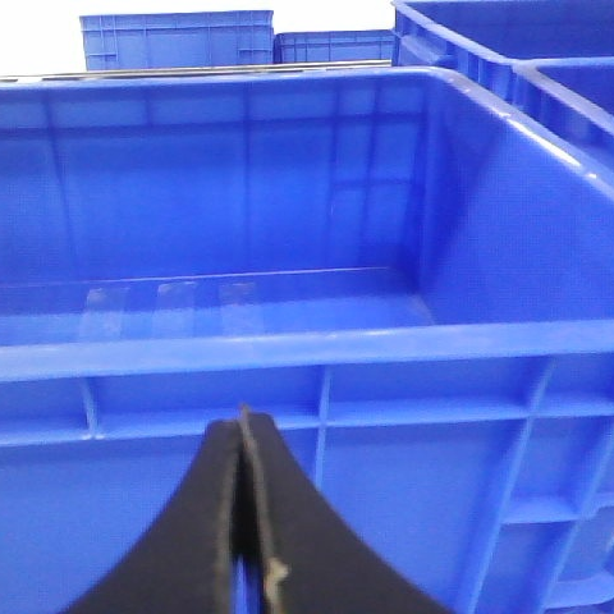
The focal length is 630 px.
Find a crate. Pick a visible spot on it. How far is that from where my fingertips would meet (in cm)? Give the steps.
Where the fingertips would meet: pixel (241, 464), depth ~ 11.7 cm
Crate: pixel (225, 37), depth ~ 122.0 cm
Forward = object depth - fingertip depth = 122.0 - 11.7 = 110.3 cm
Right of the fingertips ~ -2.4 cm
Down from the fingertips ~ -52.8 cm
Straight-line distance = sqrt(forward**2 + right**2 + down**2) = sqrt(110.3**2 + (-2.4)**2 + (-52.8)**2) = 122.3 cm
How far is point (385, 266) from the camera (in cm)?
50.4
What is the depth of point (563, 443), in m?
0.20
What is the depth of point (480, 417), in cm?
18.1
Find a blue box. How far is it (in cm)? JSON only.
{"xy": [358, 44], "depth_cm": 143.5}
